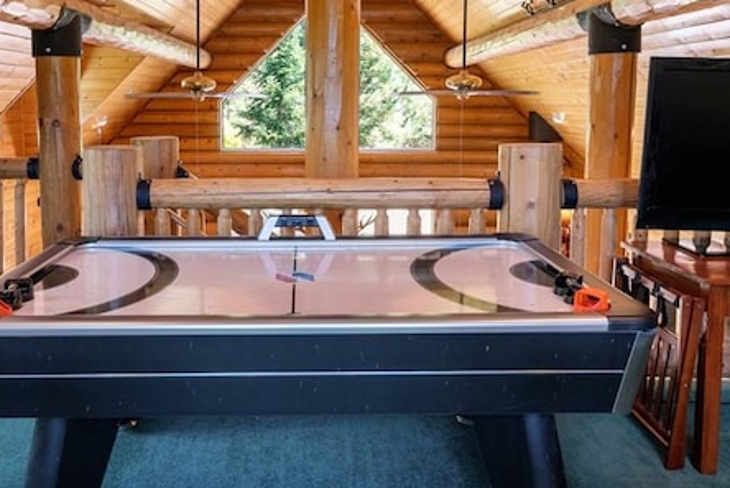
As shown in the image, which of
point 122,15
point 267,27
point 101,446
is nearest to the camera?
point 101,446

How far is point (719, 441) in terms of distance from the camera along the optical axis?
2.47 metres

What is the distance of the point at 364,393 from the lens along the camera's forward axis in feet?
4.93

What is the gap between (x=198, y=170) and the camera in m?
9.29

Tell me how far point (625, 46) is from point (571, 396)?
288 cm

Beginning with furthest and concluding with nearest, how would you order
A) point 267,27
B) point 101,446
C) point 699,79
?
point 267,27
point 699,79
point 101,446

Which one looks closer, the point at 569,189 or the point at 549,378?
the point at 549,378

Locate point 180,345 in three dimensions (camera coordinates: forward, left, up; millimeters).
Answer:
(1430, 385, -211)

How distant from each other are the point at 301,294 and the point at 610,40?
2.95 metres

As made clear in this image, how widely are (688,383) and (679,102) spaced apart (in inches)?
35.7

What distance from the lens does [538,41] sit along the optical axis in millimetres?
5440

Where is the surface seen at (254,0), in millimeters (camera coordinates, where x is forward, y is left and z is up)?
(8585, 1406, 3086)

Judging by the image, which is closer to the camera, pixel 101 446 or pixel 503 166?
pixel 101 446

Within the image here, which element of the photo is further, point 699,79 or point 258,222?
point 258,222

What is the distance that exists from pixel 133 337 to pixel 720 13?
152 inches

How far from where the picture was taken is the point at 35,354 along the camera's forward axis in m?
1.42

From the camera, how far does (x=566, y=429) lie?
2.60 metres

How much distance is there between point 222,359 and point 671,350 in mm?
1656

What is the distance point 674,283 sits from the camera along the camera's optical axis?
2.46 m

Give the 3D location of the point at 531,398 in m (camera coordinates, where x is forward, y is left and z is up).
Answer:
(1.57, -0.36, -0.33)

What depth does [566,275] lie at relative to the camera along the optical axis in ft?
5.97

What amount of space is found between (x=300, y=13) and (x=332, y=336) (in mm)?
7915

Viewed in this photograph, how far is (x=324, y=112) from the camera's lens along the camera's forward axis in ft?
12.3
